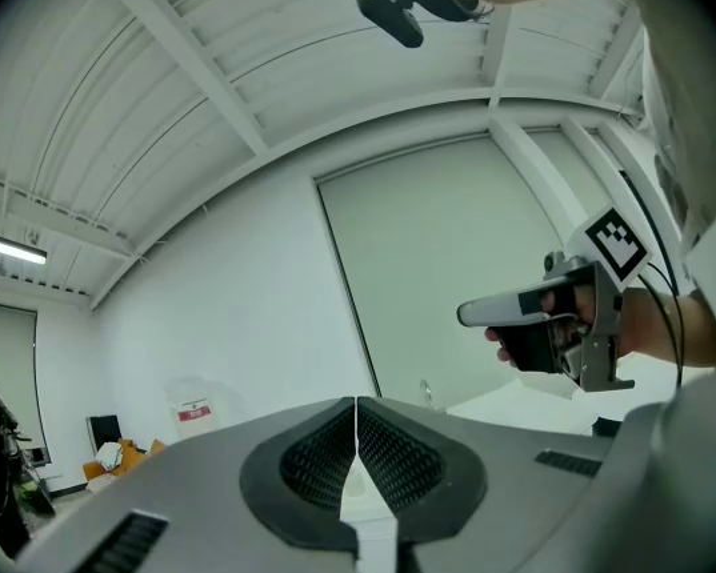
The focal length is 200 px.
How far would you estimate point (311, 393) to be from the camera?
1.008m

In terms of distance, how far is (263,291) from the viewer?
1.220m

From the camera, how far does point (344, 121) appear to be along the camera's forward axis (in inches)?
48.93

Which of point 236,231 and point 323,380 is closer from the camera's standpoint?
point 323,380

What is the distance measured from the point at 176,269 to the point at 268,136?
1401 mm

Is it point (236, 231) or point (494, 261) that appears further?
point (236, 231)

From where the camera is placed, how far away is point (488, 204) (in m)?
1.266

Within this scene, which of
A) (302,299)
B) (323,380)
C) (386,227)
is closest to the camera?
(323,380)

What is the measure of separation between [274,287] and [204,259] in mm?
789

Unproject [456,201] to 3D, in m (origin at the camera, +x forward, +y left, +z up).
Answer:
(1.310, -0.697, 0.610)

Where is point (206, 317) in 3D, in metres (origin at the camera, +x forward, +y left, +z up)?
(1.277, 1.134, -0.217)

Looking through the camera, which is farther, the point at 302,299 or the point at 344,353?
the point at 302,299

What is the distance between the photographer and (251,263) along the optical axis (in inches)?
50.93

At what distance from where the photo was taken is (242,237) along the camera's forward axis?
4.496ft

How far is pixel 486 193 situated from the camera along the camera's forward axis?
1.289 m

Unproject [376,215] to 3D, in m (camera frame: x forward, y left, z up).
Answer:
(1.382, -0.131, 0.502)

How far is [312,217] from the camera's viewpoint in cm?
128.0

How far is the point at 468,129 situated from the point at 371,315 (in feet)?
5.719

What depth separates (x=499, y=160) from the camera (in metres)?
1.345

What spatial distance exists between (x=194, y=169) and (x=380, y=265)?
5.678 feet

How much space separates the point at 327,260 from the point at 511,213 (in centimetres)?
133.4

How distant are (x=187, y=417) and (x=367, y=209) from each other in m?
1.812

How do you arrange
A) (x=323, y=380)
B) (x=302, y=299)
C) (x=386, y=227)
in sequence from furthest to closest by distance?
(x=386, y=227)
(x=302, y=299)
(x=323, y=380)
